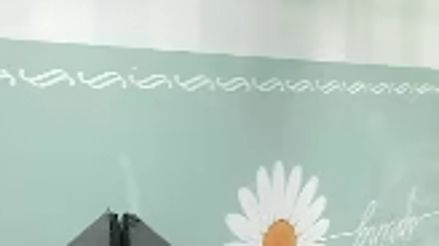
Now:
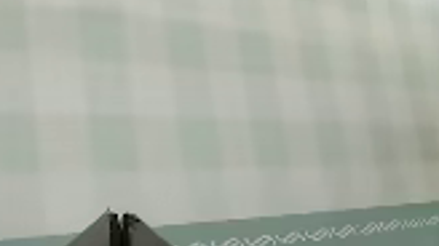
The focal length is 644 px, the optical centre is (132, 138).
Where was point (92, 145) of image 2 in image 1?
out of view
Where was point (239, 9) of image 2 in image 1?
out of view
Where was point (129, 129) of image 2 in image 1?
out of view
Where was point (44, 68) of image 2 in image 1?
out of view
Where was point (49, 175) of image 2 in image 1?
out of view
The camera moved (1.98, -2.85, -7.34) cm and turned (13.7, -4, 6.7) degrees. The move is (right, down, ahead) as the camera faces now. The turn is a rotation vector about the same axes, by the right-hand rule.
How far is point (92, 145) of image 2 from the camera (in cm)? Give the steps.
In image 1: out of view, so can't triangulate
Depth by eye ~ 42.4 cm
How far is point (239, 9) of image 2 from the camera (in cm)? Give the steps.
In image 1: out of view, so can't triangulate
Depth by eye ~ 53.4 cm
